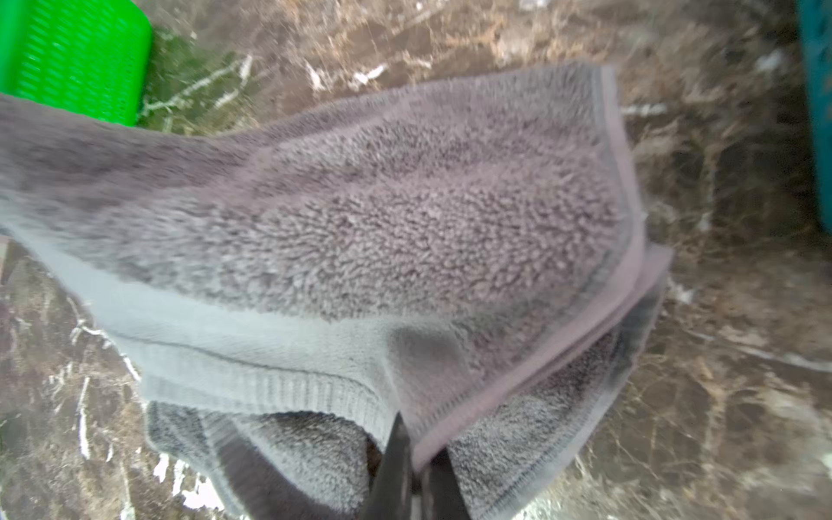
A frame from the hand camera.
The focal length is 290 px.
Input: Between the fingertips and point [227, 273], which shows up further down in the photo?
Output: In the photo, the fingertips appear further down.
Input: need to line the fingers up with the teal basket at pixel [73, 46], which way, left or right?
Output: Looks like left.
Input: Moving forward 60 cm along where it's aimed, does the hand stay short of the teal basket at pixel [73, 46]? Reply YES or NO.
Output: NO.
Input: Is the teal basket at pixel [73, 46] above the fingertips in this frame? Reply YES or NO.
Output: YES.
